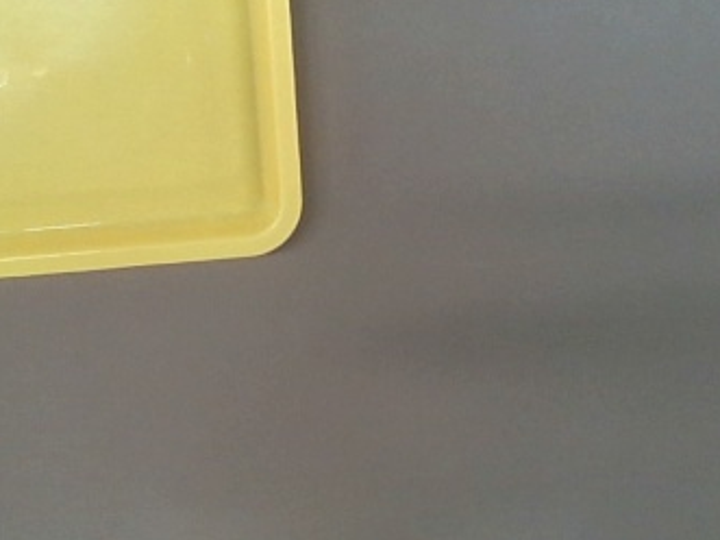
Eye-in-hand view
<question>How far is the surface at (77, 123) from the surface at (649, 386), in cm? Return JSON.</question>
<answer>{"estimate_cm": 46.0}</answer>
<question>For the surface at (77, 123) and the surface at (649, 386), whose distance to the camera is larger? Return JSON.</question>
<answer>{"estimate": "surface at (649, 386)"}</answer>
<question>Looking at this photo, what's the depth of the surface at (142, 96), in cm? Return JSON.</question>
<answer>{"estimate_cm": 55.1}</answer>
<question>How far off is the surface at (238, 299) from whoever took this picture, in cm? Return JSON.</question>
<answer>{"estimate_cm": 59.9}</answer>
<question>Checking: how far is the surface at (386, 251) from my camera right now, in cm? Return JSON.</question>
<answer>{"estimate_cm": 60.5}</answer>
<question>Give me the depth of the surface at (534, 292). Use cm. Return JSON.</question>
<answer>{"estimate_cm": 63.0}</answer>
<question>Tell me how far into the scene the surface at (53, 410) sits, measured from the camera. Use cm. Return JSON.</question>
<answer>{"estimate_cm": 60.3}</answer>
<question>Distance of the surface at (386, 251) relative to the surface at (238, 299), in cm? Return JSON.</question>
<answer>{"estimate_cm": 11.0}</answer>
